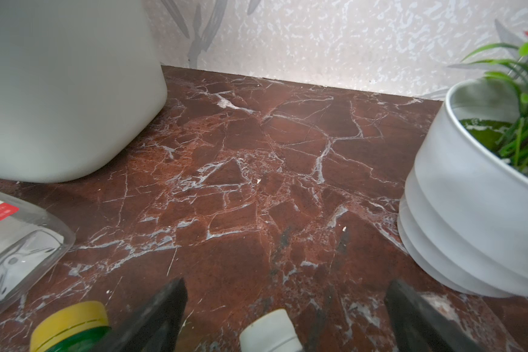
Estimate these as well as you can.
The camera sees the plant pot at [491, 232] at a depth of 4.2in.
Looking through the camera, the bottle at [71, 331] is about 4.2in away.
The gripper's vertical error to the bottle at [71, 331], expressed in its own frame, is 1.2in down.
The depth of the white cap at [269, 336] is 4.3in.
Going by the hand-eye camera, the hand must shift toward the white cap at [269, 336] down.
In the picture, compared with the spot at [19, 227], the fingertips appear lower.
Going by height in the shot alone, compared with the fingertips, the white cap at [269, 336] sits lower.
